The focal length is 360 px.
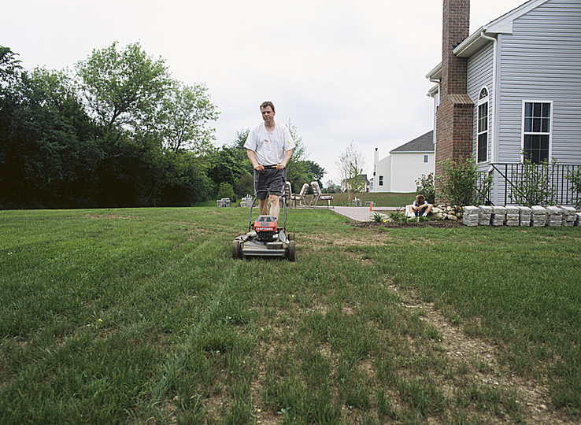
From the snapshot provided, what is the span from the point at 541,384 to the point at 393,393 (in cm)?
76

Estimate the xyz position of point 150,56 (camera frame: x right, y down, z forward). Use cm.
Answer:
(-1334, -1492, 3466)

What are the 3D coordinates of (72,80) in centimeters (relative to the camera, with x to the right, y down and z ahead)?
(-1908, -1156, 3181)

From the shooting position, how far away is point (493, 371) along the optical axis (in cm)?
195

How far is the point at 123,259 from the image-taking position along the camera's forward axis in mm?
4480

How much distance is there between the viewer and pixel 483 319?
2611 mm

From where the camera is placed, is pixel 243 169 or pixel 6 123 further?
pixel 243 169

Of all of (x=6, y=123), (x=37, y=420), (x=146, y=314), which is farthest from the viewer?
(x=6, y=123)

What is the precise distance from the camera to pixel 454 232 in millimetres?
7574

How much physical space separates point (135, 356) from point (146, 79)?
3596 centimetres

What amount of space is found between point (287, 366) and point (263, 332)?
0.47 meters

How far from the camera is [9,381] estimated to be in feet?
5.72

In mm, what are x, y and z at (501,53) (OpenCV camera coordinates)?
(6250, -4708, 10773)

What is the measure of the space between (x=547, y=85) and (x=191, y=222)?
11.4m

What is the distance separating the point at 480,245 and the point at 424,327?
409cm

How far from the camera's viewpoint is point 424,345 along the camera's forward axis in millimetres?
2264

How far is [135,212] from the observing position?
13883mm

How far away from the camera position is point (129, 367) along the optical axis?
1.85m

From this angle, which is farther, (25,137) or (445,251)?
(25,137)

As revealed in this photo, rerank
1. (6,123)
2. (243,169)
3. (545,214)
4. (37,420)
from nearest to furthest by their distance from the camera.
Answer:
1. (37,420)
2. (545,214)
3. (6,123)
4. (243,169)

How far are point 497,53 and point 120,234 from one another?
11.3 m

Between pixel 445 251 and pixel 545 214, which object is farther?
pixel 545 214

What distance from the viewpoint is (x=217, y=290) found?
3.24 m
